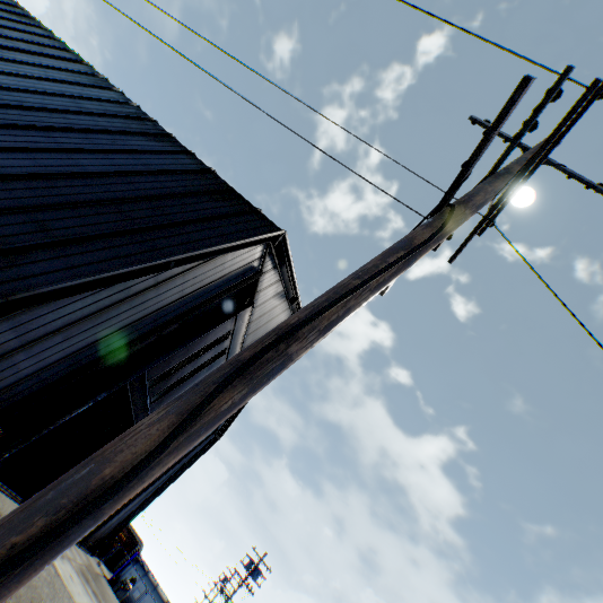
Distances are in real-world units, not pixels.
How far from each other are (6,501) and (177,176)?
1189 centimetres

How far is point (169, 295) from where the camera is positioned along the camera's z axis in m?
11.5

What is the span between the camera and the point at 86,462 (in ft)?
4.30

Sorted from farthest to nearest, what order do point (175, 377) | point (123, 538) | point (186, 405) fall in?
point (123, 538), point (175, 377), point (186, 405)

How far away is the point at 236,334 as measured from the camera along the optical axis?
17759 millimetres

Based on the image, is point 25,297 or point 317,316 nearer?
point 317,316

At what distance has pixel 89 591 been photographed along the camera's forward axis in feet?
53.9

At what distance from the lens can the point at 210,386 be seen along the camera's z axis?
62.0 inches

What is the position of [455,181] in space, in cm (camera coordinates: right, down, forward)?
(129, -102, 303)

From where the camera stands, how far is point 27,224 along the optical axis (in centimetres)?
851

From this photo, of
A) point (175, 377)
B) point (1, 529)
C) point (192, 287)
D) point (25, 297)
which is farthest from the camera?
point (175, 377)

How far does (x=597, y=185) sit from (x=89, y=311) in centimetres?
1075

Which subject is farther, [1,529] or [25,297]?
[25,297]

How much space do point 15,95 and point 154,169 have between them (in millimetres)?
5818

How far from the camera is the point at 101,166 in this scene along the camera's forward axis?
11563 mm

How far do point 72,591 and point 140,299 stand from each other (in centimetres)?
1098

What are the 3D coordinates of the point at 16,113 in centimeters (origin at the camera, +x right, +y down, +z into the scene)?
(-971, -639, 1169)

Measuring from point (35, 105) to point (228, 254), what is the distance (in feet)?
29.7

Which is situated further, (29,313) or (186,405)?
(29,313)

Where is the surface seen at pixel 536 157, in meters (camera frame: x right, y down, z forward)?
(2.43, -1.50, 3.73)

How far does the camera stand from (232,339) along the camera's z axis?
17.5 m

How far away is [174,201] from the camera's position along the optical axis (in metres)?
11.9

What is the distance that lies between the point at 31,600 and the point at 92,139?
13286 mm
